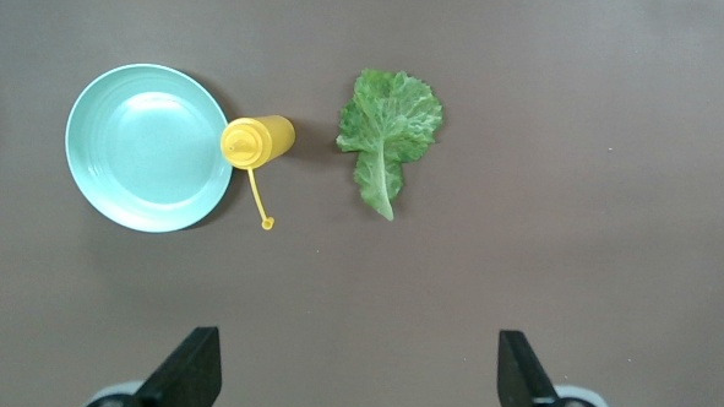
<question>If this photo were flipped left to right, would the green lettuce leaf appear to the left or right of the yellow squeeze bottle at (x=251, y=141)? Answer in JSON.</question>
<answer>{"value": "left"}</answer>
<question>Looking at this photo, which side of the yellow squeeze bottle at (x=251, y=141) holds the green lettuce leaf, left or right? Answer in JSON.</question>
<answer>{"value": "right"}</answer>
